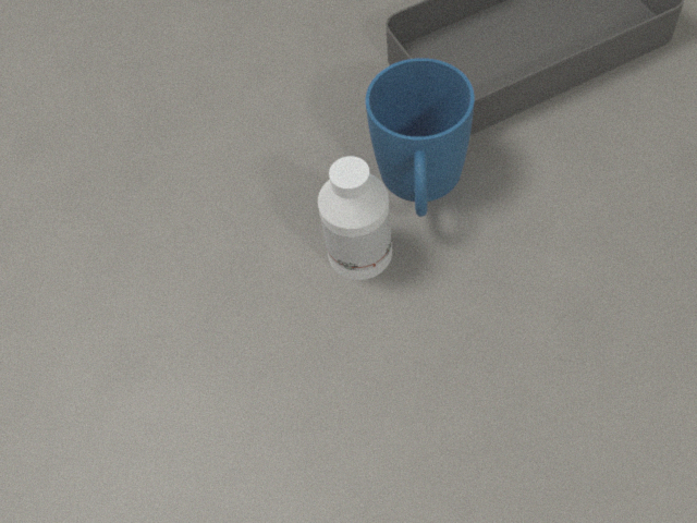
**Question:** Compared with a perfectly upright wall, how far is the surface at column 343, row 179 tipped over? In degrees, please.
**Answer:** 90

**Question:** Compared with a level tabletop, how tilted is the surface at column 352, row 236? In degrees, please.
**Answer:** 90

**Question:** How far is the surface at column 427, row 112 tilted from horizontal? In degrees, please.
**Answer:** 84

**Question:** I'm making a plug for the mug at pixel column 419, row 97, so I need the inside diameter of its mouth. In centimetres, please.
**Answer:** 8.2

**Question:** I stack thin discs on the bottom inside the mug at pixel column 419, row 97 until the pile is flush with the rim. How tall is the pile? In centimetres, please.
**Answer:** 9.1

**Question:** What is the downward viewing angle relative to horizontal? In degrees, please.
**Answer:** 58

